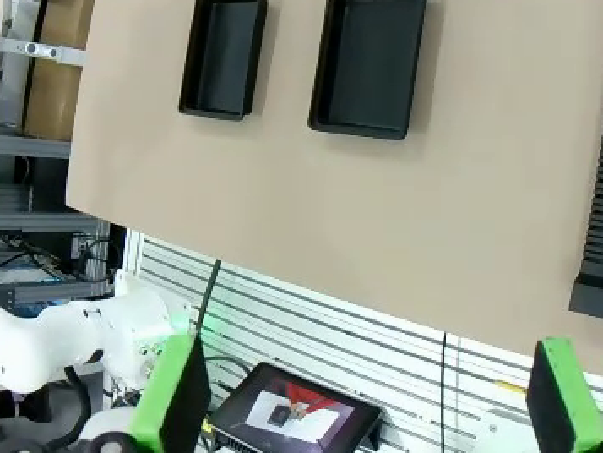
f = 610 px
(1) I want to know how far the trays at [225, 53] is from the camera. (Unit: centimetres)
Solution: Approximately 87.4 centimetres.
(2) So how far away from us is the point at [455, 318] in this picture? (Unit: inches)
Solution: The depth is 26.3 inches.
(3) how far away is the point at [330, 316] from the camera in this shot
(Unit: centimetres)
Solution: I'd say 93.4 centimetres.
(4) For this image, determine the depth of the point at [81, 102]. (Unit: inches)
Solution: Somewhere near 43.9 inches.
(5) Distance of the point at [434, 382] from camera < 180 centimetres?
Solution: yes
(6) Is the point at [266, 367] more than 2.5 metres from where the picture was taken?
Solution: no
